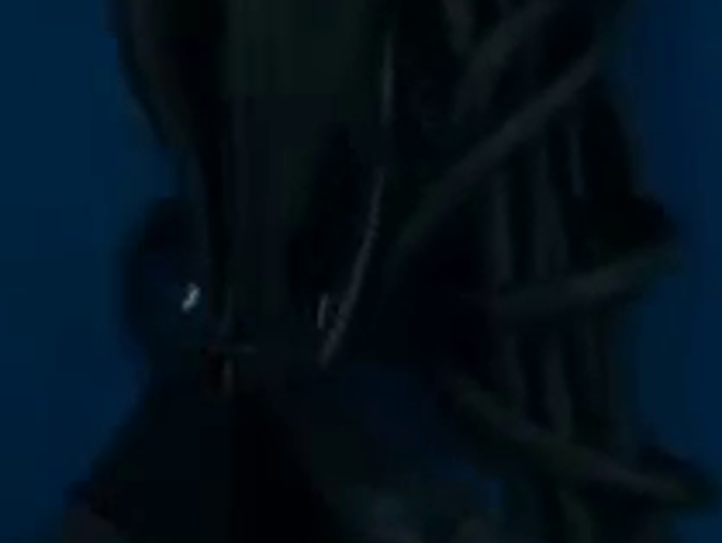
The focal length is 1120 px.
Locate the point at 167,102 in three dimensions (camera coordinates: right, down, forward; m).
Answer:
(-0.019, -0.016, 0.105)

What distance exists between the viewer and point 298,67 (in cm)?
10.9

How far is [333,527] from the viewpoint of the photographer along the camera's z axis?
77mm

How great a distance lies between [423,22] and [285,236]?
0.105 metres

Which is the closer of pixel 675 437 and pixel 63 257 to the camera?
pixel 63 257

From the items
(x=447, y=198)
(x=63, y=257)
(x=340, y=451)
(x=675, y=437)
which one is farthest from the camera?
(x=675, y=437)

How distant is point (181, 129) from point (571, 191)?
0.113 meters

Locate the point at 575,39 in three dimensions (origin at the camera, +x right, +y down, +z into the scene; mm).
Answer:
(37, -42, 210)

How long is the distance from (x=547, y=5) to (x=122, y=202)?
0.088 m

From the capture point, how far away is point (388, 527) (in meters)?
0.074

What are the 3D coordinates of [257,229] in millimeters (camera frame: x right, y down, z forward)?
(-10, -4, 102)

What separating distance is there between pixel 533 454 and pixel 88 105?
0.360 ft

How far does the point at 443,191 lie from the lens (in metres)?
0.184

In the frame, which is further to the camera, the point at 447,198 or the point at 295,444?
the point at 447,198

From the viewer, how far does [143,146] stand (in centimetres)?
22.5

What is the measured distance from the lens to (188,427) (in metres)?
0.087

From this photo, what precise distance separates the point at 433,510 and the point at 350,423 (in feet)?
0.055

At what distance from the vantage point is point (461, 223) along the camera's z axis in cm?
19.1

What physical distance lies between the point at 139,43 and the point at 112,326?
0.388 ft

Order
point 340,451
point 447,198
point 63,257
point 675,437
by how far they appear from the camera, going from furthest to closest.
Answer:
point 675,437, point 63,257, point 447,198, point 340,451

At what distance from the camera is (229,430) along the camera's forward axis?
89mm

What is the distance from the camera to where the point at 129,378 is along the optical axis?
0.215 meters
